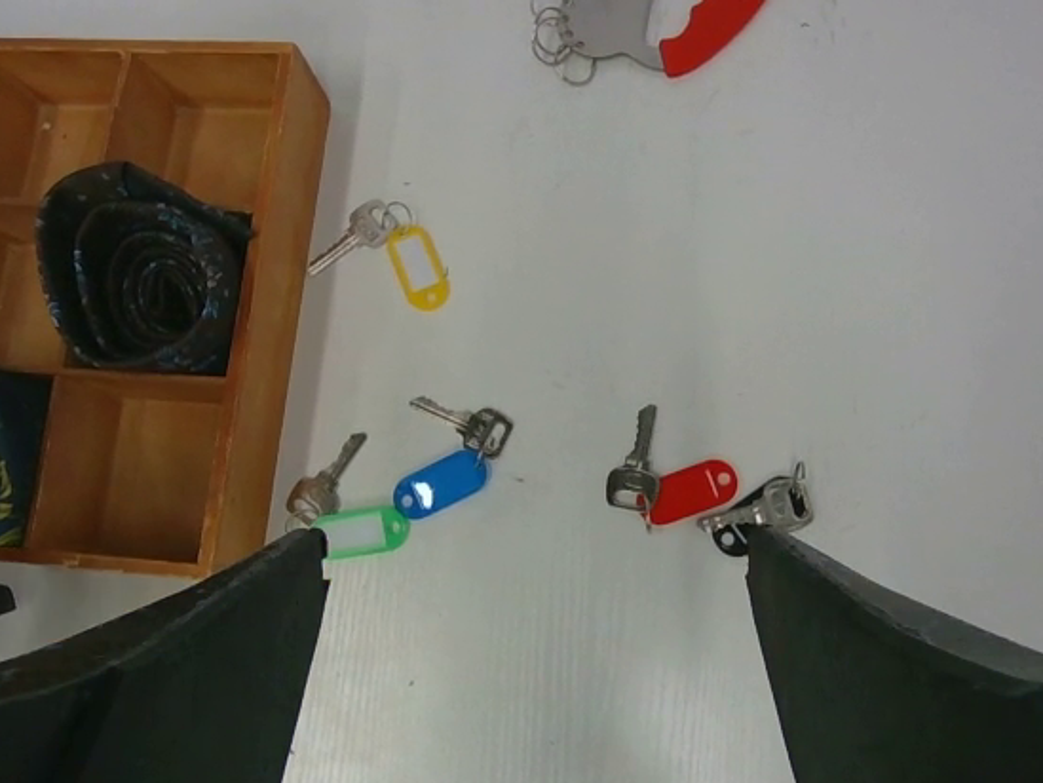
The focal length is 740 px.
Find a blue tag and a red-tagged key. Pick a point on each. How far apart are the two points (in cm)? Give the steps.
Blue tag: at (458, 476), depth ≈ 35.6 cm
Red-tagged key: at (700, 489), depth ≈ 34.6 cm
Offset in the image plane ≈ 11.4 cm
Depth offset = 35.6 − 34.6 = 1.0 cm
Straight-line distance = √(offset in the image plane² + depth offset²) = √(11.4² + 1.0²) = 11.4 cm
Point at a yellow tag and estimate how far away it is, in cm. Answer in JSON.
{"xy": [413, 251], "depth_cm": 38.1}
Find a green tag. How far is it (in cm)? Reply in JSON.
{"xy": [375, 531], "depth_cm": 35.6}
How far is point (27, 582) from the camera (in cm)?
37.1
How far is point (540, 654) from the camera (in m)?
0.344
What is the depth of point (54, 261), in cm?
32.0
